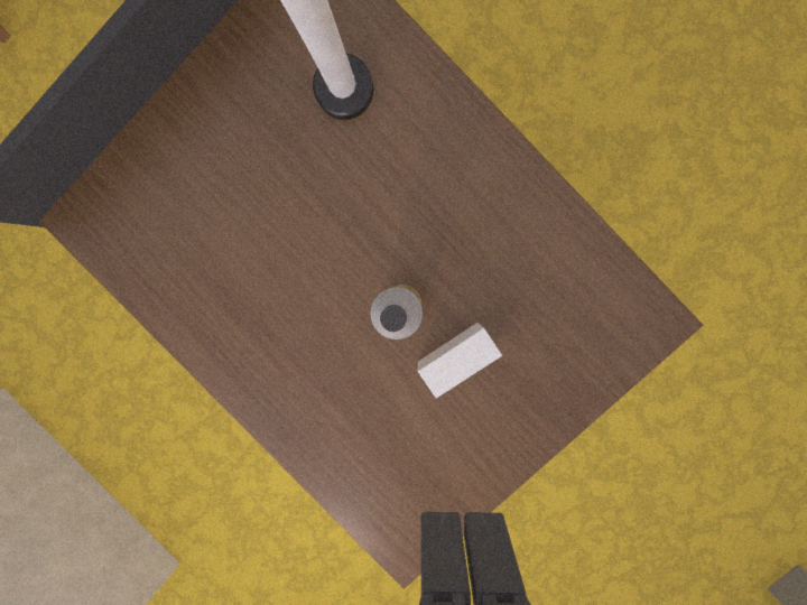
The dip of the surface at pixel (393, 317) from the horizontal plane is 0°.
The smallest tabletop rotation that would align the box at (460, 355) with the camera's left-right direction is 34°.
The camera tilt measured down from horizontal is 85°.
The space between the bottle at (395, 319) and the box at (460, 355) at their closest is 0.057 m.
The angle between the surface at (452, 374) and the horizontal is 0°.
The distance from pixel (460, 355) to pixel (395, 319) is 0.161 m.
